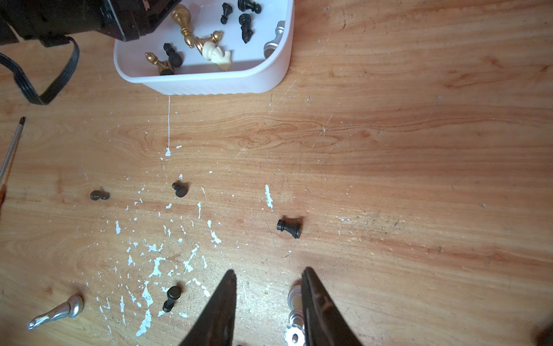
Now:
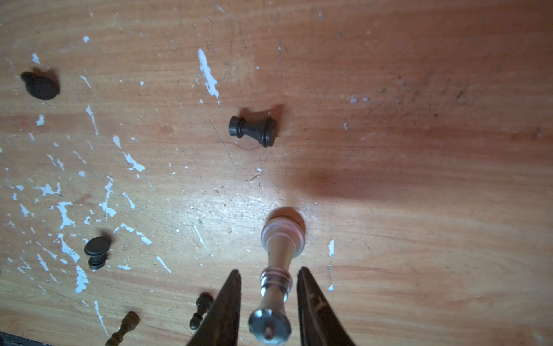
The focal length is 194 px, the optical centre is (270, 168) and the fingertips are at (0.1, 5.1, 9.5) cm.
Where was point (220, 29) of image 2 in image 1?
[278, 178]
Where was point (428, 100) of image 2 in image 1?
[380, 224]
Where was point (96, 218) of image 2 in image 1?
[177, 272]
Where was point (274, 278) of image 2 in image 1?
[297, 316]
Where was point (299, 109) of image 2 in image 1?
[314, 220]
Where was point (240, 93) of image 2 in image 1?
[284, 207]
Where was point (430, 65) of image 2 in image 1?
[378, 208]
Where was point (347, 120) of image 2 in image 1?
[340, 229]
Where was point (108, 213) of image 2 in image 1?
[187, 269]
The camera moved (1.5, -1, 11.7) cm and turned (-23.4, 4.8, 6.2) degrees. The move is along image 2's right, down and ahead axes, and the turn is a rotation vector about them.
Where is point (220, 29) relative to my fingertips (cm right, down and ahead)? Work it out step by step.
Same point in image 1: (278, 178)
Lens distortion: small, but non-square pixels can throw off triangulation
Estimated depth ≈ 11.7 cm
Right of the camera ≈ -3.0 cm
Down from the camera ≈ -7.8 cm
Offset = (right, down, depth) − fingertips = (-3.0, -7.8, 11.7) − (0.1, 5.1, 9.5) = (-3.1, -12.9, 2.2) cm
If I closed now, would that point be between the fingertips? no
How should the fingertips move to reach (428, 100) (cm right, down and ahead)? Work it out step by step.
Same point in image 1: (380, 224)
Lens distortion: small
Corrected for the turn = (380, 224) rotated by (23.4, -4.8, -6.2) degrees = (358, 132)
Parallax in x = 358 − 428 = -70 px
Pixels from centre = 358 − 270 = 88 px
Depth = (focal length × move right − pixels from centre × move ahead) ÷ parallax = (194 × 1.5 − 88 × 11.7) ÷ (-70) = (291 − 1029.6) ÷ (-70) = -738.6 ÷ (-70) = 10.6 cm
Right of the camera ≈ 8.7 cm
Down from the camera ≈ -3.5 cm
Offset = (right, down, depth) − fingertips = (8.7, -3.5, 10.6) − (0.1, 5.1, 9.5) = (8.6, -8.6, 1.1) cm
If I closed now, would that point be between the fingertips? no
